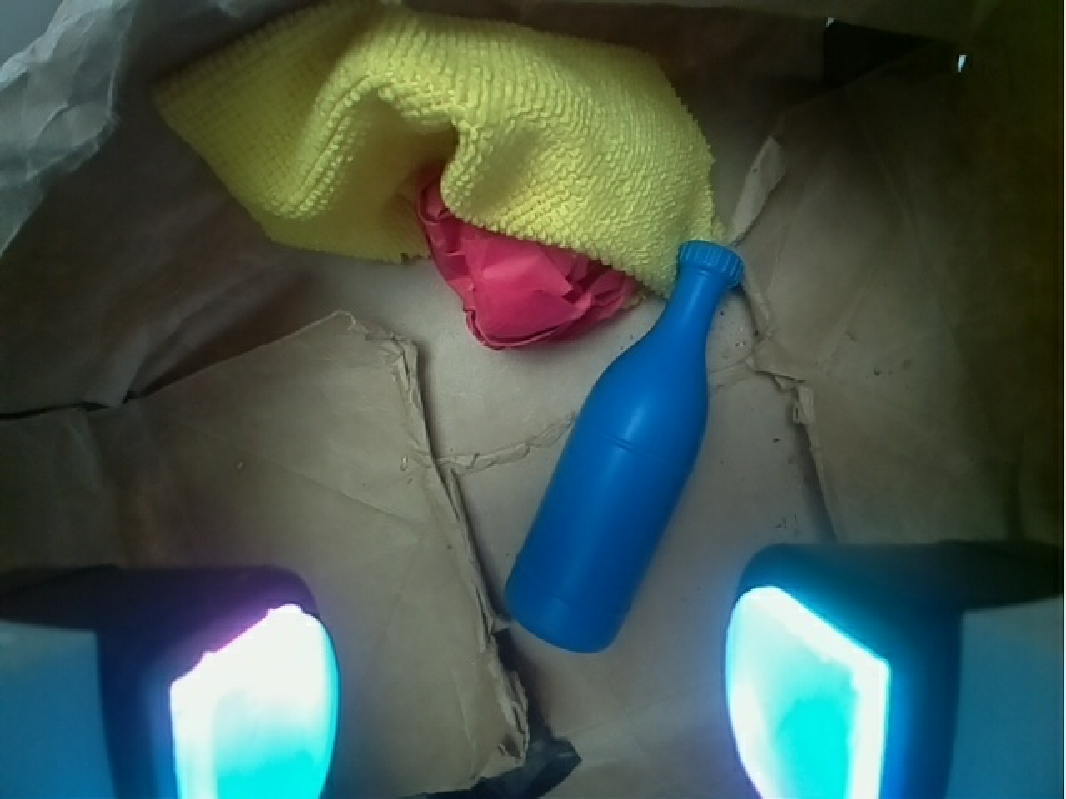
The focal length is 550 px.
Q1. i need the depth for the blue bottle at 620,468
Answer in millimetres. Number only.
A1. 146

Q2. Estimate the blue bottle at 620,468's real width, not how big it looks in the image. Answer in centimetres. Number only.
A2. 3.4

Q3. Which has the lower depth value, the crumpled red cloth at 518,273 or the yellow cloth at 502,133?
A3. yellow cloth

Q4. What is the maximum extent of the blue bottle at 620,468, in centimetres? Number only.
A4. 11.7

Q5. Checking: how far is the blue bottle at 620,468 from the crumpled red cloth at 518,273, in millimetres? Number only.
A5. 57

